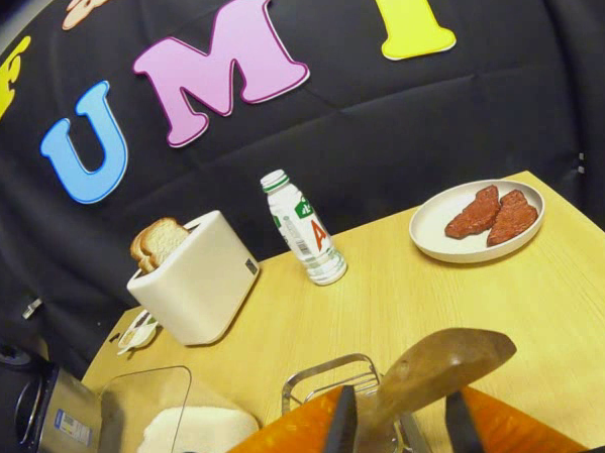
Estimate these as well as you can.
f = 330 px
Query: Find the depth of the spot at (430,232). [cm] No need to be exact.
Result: 45 cm.
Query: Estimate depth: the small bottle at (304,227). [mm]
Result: 447 mm.
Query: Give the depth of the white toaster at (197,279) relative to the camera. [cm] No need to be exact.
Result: 49 cm.
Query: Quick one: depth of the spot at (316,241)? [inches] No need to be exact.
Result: 18 in.
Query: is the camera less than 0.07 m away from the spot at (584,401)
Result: No.
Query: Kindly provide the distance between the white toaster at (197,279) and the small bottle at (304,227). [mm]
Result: 201 mm.
